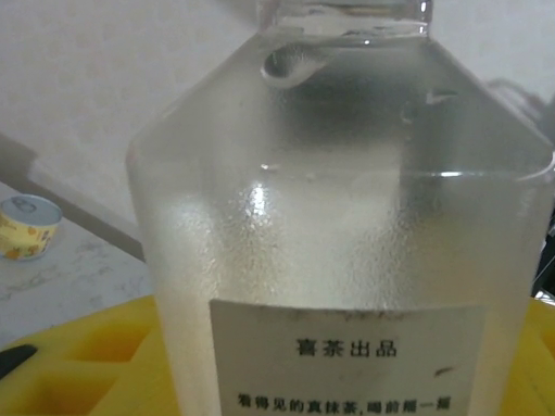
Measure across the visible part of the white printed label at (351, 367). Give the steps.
Actual size: about 3.2 cm
Edges: (217, 367), (475, 367)
Size in the image = 475 - 217 = 258 px
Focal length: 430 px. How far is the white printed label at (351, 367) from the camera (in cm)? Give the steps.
Distance from the camera = focal length * actual size / size in the image = 430 * 3.2 / 258 = 5.3 cm
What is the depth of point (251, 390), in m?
0.051
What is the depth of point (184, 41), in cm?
69.2
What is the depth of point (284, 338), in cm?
5.0
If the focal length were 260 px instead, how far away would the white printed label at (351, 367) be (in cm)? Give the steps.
Distance from the camera = focal length * actual size / size in the image = 260 * 3.2 / 258 = 3.2 cm
